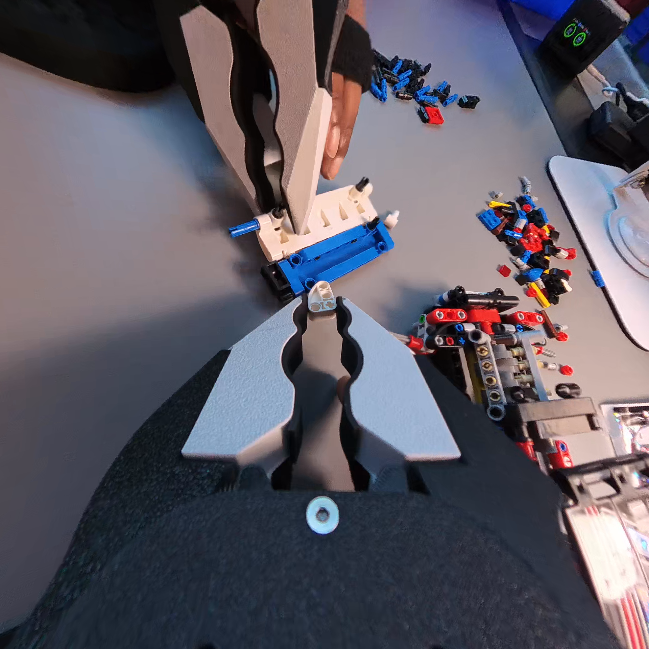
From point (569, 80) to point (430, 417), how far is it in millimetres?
598

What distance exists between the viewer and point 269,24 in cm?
11.5

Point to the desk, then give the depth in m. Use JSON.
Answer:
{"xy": [105, 245], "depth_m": 0.143}

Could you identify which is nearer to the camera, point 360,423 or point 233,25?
point 360,423

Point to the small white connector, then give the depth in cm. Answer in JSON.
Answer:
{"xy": [321, 297], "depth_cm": 14.3}

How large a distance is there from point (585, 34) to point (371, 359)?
60.3 centimetres

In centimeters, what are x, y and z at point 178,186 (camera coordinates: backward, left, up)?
(-16.6, 8.9, 8.4)

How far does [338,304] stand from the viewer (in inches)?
5.03

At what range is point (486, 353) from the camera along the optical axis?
149 millimetres

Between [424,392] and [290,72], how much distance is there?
0.466 feet

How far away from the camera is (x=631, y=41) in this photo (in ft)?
9.784

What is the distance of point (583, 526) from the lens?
0.095m

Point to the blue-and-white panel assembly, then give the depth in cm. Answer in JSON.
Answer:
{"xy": [326, 242], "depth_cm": 16.8}

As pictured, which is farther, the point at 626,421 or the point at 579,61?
the point at 579,61

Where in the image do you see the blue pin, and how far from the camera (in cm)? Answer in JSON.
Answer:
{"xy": [242, 227], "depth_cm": 14.3}

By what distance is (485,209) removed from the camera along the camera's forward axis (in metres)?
0.247

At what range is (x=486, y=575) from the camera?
4.3 cm

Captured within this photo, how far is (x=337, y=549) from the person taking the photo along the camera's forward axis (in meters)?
0.045

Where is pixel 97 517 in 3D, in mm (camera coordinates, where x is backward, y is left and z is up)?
(-52, 44, -37)

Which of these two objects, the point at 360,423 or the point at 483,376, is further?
the point at 483,376

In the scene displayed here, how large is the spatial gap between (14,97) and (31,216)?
78 mm
